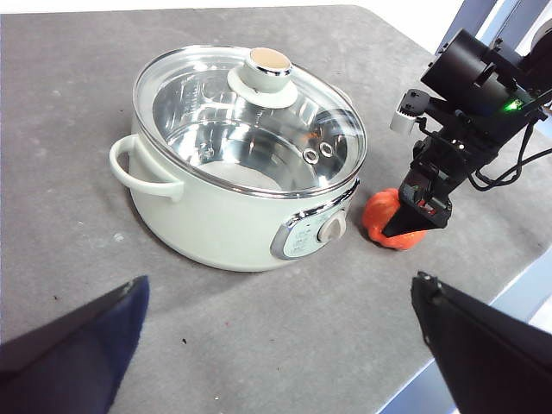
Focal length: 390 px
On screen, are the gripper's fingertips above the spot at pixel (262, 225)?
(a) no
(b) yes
a
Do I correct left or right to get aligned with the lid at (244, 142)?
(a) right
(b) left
b
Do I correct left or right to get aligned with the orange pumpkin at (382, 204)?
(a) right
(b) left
a
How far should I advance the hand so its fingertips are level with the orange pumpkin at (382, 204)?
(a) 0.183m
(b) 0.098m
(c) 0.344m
c
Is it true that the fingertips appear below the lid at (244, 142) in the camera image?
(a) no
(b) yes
b
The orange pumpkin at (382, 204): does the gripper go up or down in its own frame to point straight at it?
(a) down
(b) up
a
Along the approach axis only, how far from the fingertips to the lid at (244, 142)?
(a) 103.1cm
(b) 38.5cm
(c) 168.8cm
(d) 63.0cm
b
